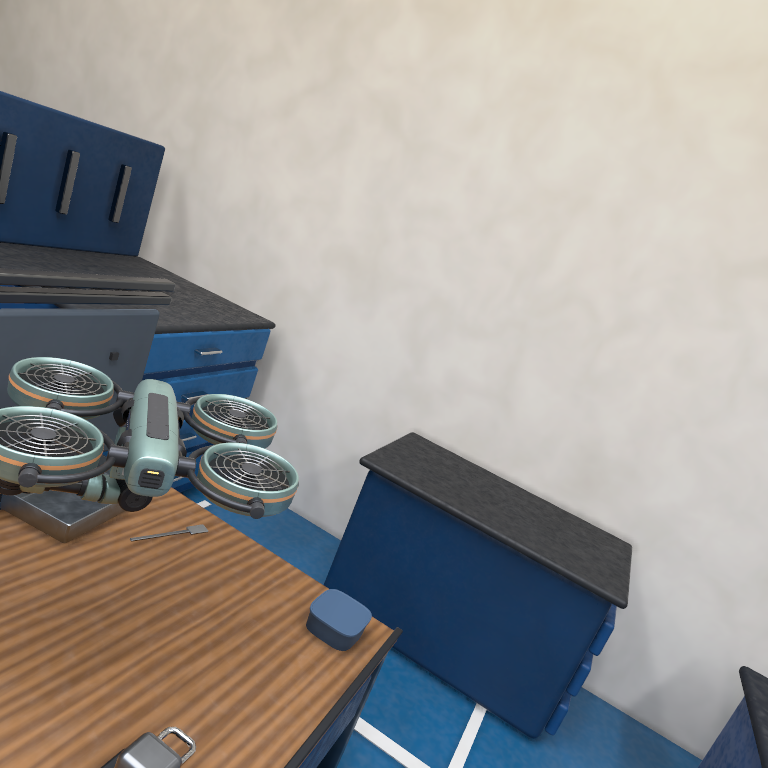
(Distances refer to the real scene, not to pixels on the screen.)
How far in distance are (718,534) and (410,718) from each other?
199.1 centimetres

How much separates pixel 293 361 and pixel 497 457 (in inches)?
63.89

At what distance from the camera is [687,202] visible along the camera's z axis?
3.348 m

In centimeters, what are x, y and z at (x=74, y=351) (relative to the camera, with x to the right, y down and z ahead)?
(-112.5, -11.8, 221.9)

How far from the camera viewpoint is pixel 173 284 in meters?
2.533

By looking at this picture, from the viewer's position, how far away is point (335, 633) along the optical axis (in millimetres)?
2127

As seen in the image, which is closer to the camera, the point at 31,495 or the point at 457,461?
the point at 31,495

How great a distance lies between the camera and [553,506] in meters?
3.789

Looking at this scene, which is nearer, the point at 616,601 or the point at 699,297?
the point at 616,601

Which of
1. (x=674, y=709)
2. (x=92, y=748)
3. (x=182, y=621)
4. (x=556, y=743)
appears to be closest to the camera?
(x=92, y=748)

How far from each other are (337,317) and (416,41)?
1.826 m

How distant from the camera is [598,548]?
3.427 meters

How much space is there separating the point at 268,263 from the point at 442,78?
67.49 inches

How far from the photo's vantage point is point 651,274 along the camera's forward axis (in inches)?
136.16

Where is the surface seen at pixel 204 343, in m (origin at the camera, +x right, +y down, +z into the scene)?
(-1.084, -0.245, 3.686)

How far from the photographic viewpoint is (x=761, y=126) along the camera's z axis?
317.6 centimetres

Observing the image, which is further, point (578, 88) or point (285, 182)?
point (285, 182)

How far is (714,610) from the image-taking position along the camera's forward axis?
138.52 inches

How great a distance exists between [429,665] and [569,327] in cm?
212.3

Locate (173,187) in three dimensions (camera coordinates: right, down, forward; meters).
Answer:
(-1.630, -1.522, 4.729)

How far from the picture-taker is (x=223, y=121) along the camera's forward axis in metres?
4.482

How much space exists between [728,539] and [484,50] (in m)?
3.197

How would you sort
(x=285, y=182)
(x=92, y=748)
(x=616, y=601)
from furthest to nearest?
(x=285, y=182) → (x=616, y=601) → (x=92, y=748)
